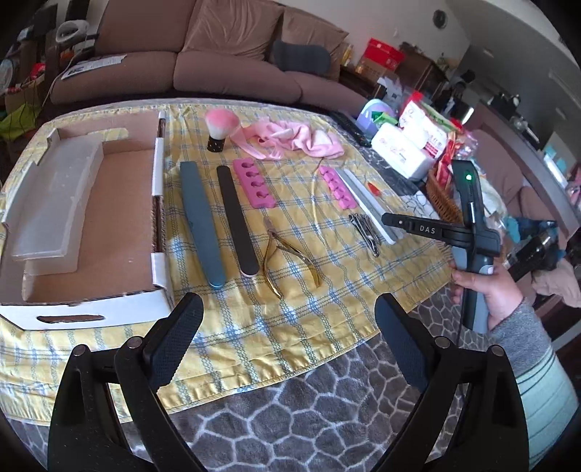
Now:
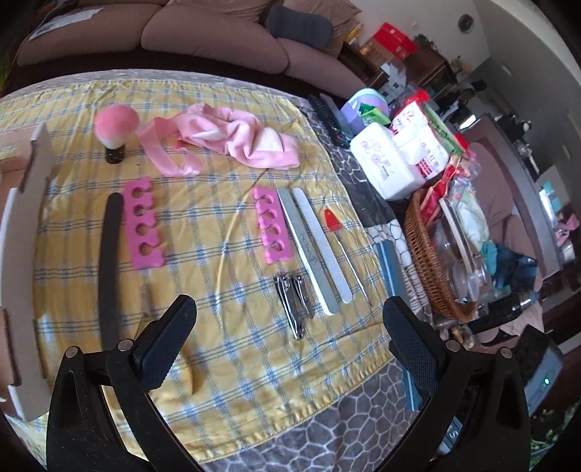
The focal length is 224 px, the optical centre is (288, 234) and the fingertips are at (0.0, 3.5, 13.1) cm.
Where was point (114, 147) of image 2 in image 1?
[220, 138]
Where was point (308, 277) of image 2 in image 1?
[370, 220]
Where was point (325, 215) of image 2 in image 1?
[369, 186]
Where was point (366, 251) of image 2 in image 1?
[403, 209]
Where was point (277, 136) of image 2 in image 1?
[326, 134]
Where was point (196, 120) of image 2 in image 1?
[271, 125]
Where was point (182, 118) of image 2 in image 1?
[260, 125]
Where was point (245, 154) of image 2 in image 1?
[308, 147]
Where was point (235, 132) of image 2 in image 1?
[298, 132]
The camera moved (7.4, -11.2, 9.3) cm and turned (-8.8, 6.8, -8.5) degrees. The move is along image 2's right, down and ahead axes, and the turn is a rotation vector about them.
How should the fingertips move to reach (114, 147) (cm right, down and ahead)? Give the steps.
Match in image 1: (220, 138)
Lens distortion: too large to triangulate
Estimated depth ~ 16.8 cm
Right of the camera ~ -18.1 cm
Down from the camera ~ -9.0 cm
Offset = (right, down, depth) - fingertips = (-18.1, -9.0, 16.8) - (0.0, 3.5, 13.1) = (-18.1, -12.5, 3.7) cm
Between the fingers? no
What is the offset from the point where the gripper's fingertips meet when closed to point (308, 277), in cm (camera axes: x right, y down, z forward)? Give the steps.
Match in image 1: (370, 220)
Lens distortion: small
Corrected for the turn = (370, 220) rotated by (8.8, -6.8, 8.5) degrees = (346, 196)
Disparity in y = 196 - 277 = -81 px
Pixels from centre = 196 - 234 = -38 px
Depth = (focal length * move down - pixels from centre * move ahead) / disparity = (224 * (-11.2) - (-38) * 9.3) / (-81) = (-2508.8 - (-353.4)) / (-81) = -2155.4 / (-81) = 26.6 cm
Right of the camera = (x - centre x) * depth / focal length = (308 - 288) * 26.6 / 224 = 2.4 cm
Down from the camera = (y - centre y) * depth / focal length = (277 - 234) * 26.6 / 224 = 5.1 cm
Offset = (right, down, depth) - fingertips = (2.4, 5.1, 26.6) - (0.0, 3.5, 13.1) = (2.4, 1.6, 13.5) cm
Between the fingers? no
